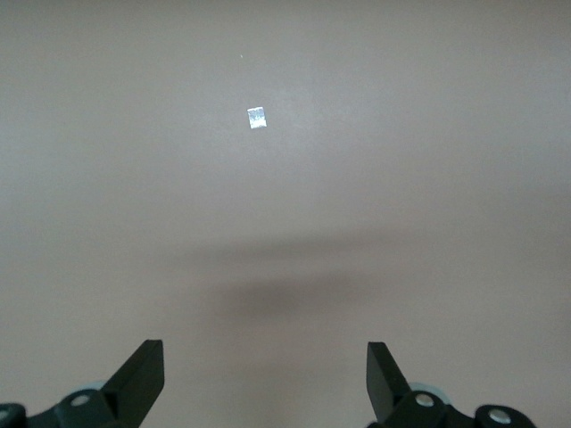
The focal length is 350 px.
<question>What's the camera's distance to the surface at (151, 368)?
A: 13.8 centimeters
B: 24.3 centimeters
C: 7.8 centimeters</question>
<answer>A: 13.8 centimeters</answer>
<question>how far away is the surface at (232, 86) from the camera in this shot
A: 33.0 centimeters
B: 52.8 centimeters</question>
<answer>B: 52.8 centimeters</answer>
<question>How far is the surface at (546, 197) from where the picture was taken?
A: 23.0 centimeters
B: 35.7 centimeters
C: 55.5 centimeters
D: 86.3 centimeters</question>
<answer>C: 55.5 centimeters</answer>
<question>What is the depth value of the surface at (148, 65)?
A: 52.3 centimeters
B: 90.9 centimeters
C: 30.1 centimeters
D: 157.7 centimeters</question>
<answer>A: 52.3 centimeters</answer>
<question>From where this photo was taken, how far away is the surface at (43, 290)?
A: 58.2 centimeters
B: 87.4 centimeters
C: 131.4 centimeters
D: 38.7 centimeters</question>
<answer>A: 58.2 centimeters</answer>
<question>What depth does the camera see the surface at (348, 152) at?
A: 12.2 centimeters
B: 25.7 centimeters
C: 54.4 centimeters</question>
<answer>C: 54.4 centimeters</answer>
<question>How much distance separates the camera from the surface at (434, 210)?
A: 55.9 centimeters
B: 111.8 centimeters
C: 79.1 centimeters
D: 39.6 centimeters</question>
<answer>A: 55.9 centimeters</answer>
